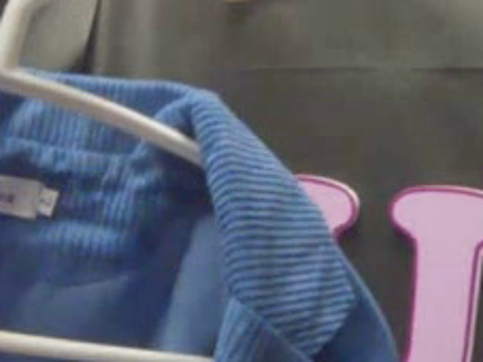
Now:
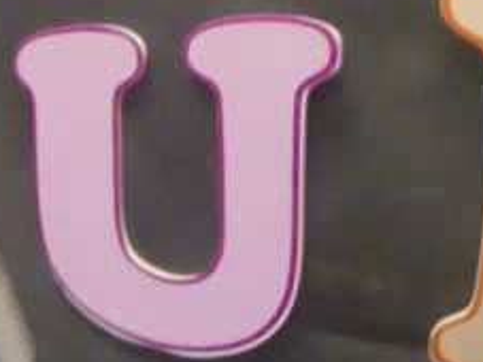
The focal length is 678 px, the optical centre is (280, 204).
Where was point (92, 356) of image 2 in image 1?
out of view
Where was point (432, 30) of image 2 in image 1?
out of view
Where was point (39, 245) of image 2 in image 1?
hidden
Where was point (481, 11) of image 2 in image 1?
out of view
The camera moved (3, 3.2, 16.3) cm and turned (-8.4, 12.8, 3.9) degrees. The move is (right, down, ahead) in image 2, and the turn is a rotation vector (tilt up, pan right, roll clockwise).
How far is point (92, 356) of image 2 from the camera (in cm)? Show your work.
Match in image 1: out of view, so can't triangulate
Depth ≈ 51.3 cm
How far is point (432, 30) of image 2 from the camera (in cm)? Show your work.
Match in image 1: out of view, so can't triangulate
Depth ≈ 42.0 cm
